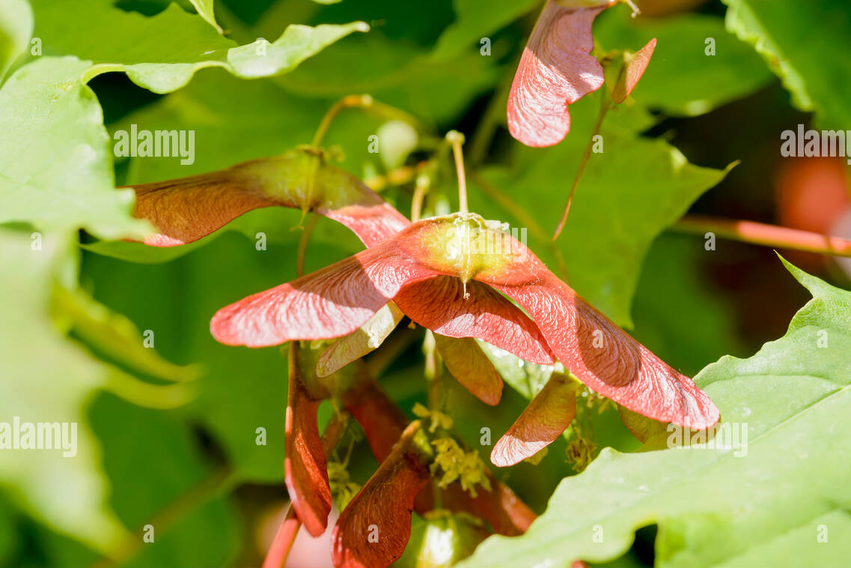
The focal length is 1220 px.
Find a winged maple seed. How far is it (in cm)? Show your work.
Position in the image: (471, 311)
Edges: (226, 307), (716, 408)
Size in pixels = √((716 − 226)² + (408 − 307)²) = 500 px
True size ≈ 7.3 cm
Depth = focal length × true size ÷ size in pixels = 1220 × 7.3 ÷ 500 = 17.8 cm
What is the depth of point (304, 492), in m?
0.175
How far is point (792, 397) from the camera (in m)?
0.191
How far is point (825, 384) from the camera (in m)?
0.194
